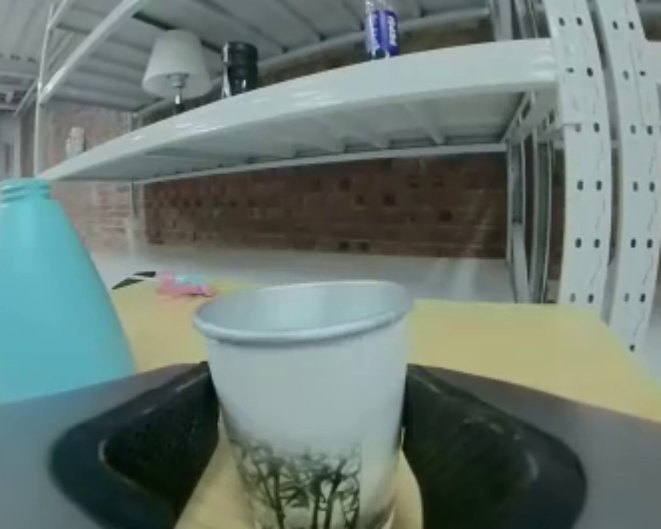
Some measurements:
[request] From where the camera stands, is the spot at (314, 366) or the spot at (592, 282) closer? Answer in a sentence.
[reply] Out of the spot at (314, 366) and the spot at (592, 282), closest to the camera is the spot at (314, 366).
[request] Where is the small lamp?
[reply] The lamp is on the white metal shelf, next to a dark jar or bottle.
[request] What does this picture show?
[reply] A gripper holds a white paper cup with a dark plant design above a yellow surface, with a turquoise bottle to the left and white metal shelving and a brick wall behind.
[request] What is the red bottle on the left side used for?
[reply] There's no red bottle there; the one on the left is turquoise.
